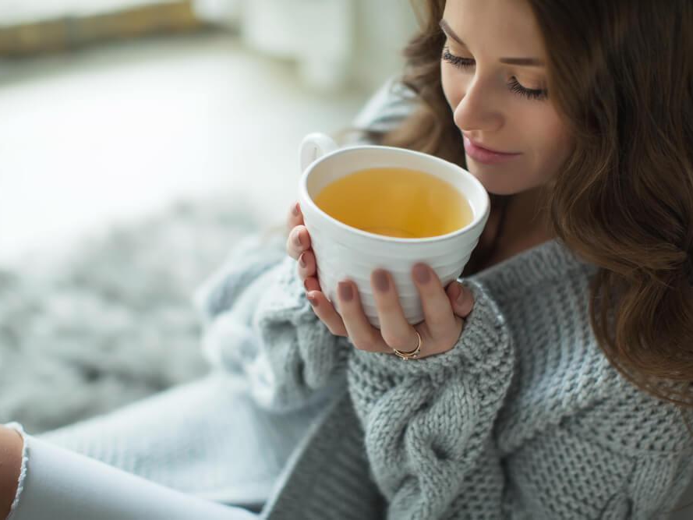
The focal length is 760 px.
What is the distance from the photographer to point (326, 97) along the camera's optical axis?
227 cm

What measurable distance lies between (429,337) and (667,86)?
0.98 ft

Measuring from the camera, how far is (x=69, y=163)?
6.38 ft

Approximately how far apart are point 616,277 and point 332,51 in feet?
5.16

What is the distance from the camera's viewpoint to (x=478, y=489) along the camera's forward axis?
813 millimetres

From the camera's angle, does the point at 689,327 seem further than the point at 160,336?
No

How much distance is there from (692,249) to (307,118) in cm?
157

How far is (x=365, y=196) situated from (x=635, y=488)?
404 mm

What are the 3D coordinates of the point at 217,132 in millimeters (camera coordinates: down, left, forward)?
(-358, 360, 2123)

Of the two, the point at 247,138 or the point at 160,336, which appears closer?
the point at 160,336

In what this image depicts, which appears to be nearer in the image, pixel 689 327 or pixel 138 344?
pixel 689 327

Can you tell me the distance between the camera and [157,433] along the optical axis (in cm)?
93

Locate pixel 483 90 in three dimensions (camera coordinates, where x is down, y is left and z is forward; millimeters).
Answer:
(-153, -123, 677)

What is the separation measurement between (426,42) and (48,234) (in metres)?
1.04

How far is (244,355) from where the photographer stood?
38.4 inches

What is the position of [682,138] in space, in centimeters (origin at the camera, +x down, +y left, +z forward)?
(-11, -30, 67)

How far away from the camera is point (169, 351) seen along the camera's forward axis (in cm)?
136

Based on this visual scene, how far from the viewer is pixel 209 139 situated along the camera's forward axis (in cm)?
209

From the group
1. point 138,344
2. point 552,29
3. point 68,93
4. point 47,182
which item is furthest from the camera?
point 68,93

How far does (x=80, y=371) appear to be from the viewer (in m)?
1.30

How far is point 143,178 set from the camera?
190cm

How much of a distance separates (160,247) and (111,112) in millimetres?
780

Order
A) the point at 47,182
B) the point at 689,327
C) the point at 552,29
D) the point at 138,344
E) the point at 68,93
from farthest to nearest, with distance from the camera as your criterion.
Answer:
the point at 68,93, the point at 47,182, the point at 138,344, the point at 689,327, the point at 552,29
